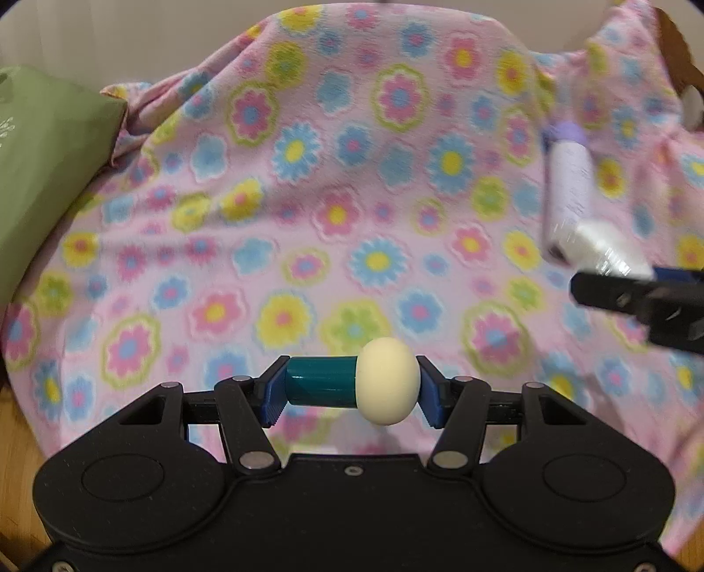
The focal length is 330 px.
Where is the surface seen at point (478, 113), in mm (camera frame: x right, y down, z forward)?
(152, -212, 341)

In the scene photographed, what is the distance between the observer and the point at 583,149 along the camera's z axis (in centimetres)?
32.7

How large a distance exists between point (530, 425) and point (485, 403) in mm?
17

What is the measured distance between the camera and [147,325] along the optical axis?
0.903 ft

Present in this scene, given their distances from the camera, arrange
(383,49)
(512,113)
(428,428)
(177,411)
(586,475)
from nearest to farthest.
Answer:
(586,475)
(177,411)
(428,428)
(383,49)
(512,113)

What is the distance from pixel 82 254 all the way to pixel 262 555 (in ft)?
1.304

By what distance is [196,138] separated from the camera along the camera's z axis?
1.163 ft

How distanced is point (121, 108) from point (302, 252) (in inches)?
14.18

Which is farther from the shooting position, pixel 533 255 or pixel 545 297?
pixel 533 255

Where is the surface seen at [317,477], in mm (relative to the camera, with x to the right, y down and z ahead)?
(-7, 37, 56)

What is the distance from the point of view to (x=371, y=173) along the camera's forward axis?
0.372 meters

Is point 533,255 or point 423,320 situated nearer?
point 423,320

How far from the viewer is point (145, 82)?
13.45 inches

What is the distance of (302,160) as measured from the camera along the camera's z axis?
1.172 feet

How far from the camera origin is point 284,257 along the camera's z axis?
1.159 ft

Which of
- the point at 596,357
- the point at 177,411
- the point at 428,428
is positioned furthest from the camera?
the point at 596,357

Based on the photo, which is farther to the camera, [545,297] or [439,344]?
[545,297]

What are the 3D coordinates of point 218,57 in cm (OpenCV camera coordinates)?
(-17.3, -29.0, 31.2)

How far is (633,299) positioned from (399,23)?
37.0 cm

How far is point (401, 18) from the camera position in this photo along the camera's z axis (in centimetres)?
28.6

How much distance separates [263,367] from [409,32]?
1.288 ft

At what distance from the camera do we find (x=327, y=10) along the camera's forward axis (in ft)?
0.916

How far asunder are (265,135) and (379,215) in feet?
0.566
